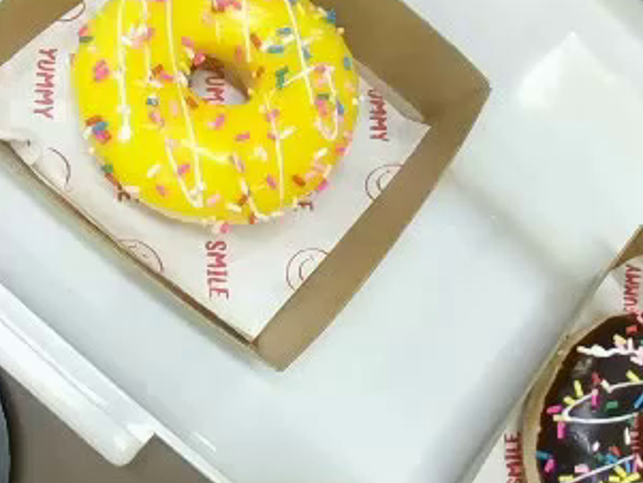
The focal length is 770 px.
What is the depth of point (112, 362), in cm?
24.0
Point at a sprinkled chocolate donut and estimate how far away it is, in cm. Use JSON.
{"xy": [639, 370], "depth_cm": 23.4}
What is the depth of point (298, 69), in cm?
23.3
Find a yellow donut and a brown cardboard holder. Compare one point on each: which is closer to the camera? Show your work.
Yellow donut: at (212, 163), depth ≈ 22.3 cm
Brown cardboard holder: at (394, 43), depth ≈ 25.8 cm
Compare the depths: 22.3 < 25.8
Answer: yellow donut
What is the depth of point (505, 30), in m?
0.294
